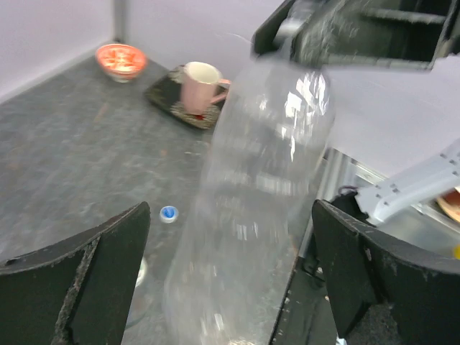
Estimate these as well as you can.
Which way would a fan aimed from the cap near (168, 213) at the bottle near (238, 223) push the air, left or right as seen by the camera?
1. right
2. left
1
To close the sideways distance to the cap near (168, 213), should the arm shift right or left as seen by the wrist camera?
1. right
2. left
2
